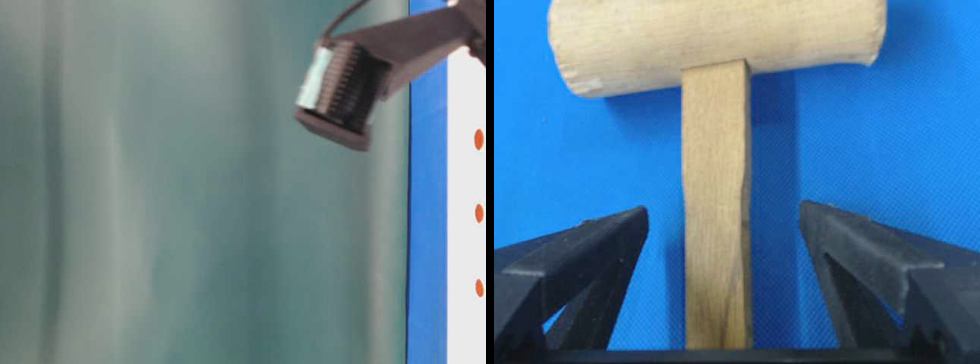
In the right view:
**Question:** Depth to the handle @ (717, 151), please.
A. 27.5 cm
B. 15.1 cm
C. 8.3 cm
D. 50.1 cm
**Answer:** B

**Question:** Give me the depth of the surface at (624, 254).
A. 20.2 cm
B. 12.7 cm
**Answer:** B

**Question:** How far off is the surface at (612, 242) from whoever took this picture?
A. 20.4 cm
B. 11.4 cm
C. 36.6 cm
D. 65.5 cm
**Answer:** B

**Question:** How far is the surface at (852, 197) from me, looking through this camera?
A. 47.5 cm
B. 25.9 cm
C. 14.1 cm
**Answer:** C

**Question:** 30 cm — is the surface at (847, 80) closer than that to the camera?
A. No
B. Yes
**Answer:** B

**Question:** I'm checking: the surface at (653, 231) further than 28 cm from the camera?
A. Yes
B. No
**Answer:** B

